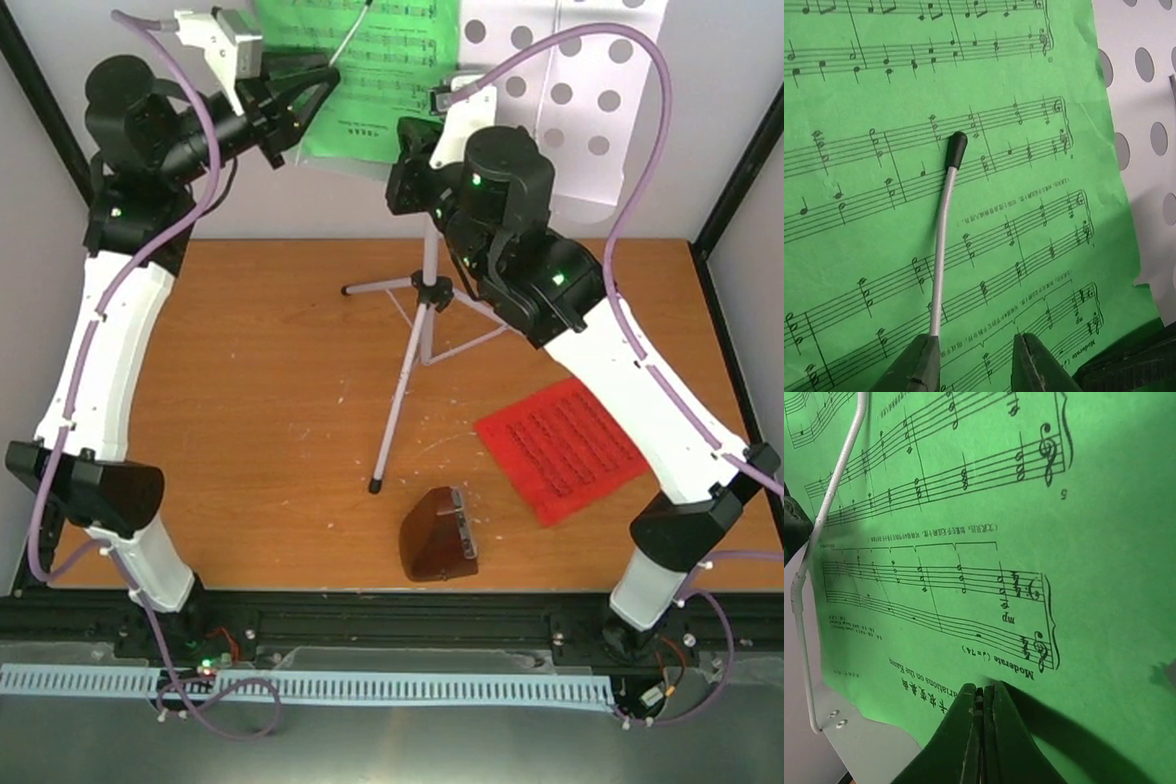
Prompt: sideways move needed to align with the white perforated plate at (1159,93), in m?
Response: 0.108 to the right

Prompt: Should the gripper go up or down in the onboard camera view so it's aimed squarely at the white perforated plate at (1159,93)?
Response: up

